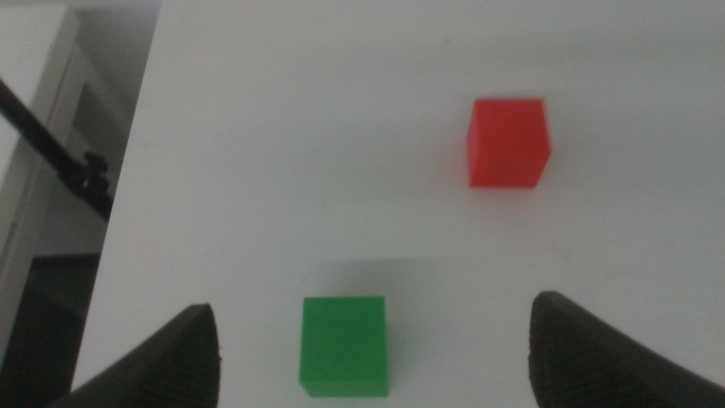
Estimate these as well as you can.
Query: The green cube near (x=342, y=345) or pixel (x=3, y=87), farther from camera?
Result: Looks like pixel (x=3, y=87).
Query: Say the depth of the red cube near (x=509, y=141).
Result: The depth is 0.361m.
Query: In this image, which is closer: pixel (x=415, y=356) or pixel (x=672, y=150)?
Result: Pixel (x=415, y=356), it seems.
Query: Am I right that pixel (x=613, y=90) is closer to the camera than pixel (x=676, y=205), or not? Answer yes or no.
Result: No
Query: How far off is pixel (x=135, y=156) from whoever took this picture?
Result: Close to 0.445m.
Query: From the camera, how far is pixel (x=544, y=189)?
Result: 0.399m.
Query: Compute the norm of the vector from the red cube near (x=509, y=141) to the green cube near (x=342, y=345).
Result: It's about 0.182m.
